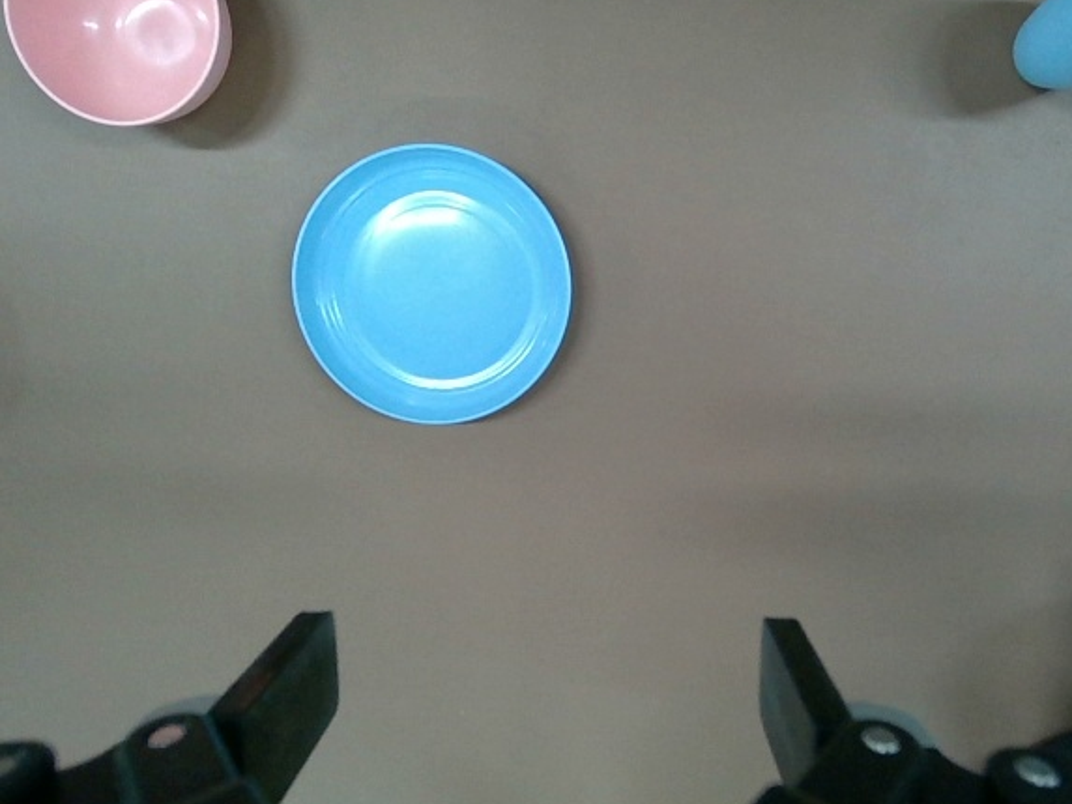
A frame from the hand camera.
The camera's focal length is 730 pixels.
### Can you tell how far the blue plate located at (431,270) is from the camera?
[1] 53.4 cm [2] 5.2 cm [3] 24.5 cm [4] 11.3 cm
[1] 53.4 cm

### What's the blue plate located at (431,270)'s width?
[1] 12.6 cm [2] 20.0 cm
[2] 20.0 cm

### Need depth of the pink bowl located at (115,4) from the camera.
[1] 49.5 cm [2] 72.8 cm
[1] 49.5 cm

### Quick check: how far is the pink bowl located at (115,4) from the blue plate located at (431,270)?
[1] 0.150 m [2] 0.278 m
[2] 0.278 m

